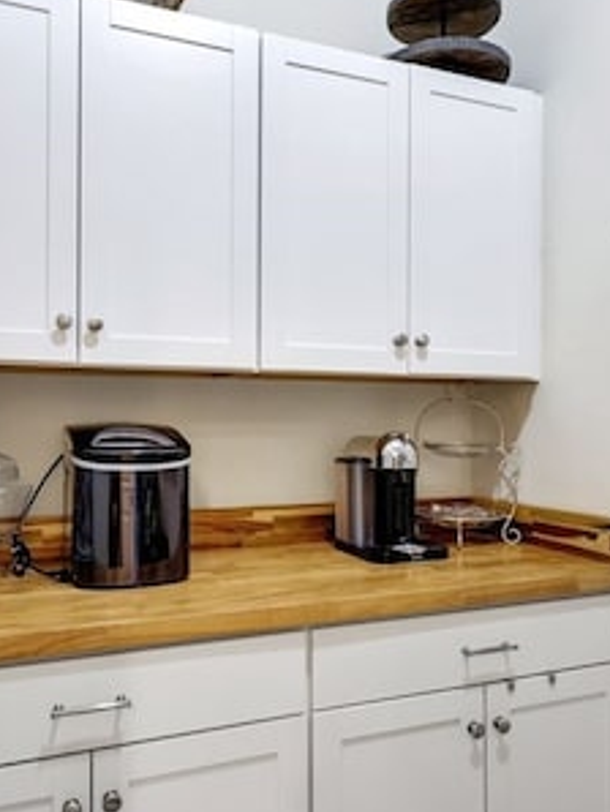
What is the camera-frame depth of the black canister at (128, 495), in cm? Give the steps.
Opposite edges: (128, 422), (128, 588)
Actual size parallel to the image plane ≈ 32.1 cm
Size in the image = 588 - 422 = 166 px
Focal length ≈ 750 px
Depth = focal length × actual size / size in the image = 750 × 32.1 / 166 = 145.0 cm
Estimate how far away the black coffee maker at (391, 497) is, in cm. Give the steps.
Opposite edges: (389, 432), (389, 562)
Actual size parallel to the image plane ≈ 31.1 cm
Size in the image = 562 - 432 = 130 px
Depth = focal length × actual size / size in the image = 750 × 31.1 / 130 = 179.4 cm
